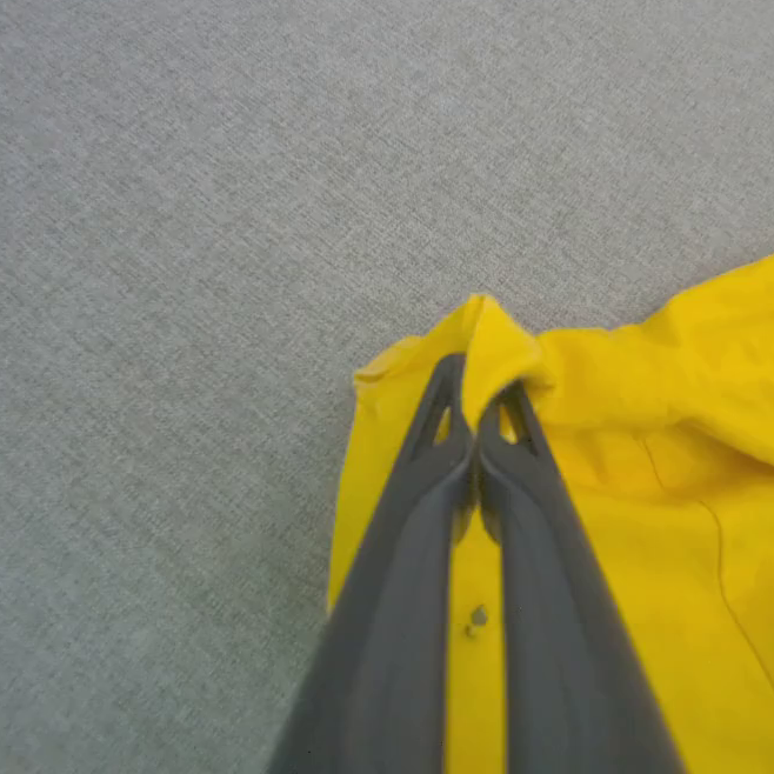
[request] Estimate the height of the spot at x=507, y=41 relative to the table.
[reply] around 0 mm
